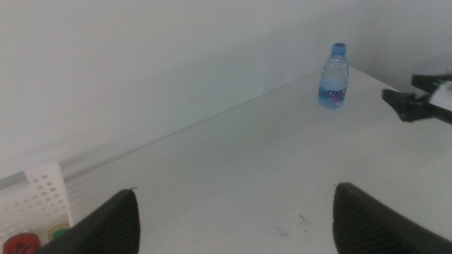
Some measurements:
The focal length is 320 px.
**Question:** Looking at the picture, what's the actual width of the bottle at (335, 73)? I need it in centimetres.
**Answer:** About 6 cm.

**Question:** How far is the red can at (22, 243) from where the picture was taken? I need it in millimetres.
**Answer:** About 524 mm.

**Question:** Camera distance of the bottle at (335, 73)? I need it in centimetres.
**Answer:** About 75 cm.

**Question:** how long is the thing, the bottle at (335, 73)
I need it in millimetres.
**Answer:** About 154 mm.

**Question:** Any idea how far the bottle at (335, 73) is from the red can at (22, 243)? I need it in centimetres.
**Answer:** About 71 cm.

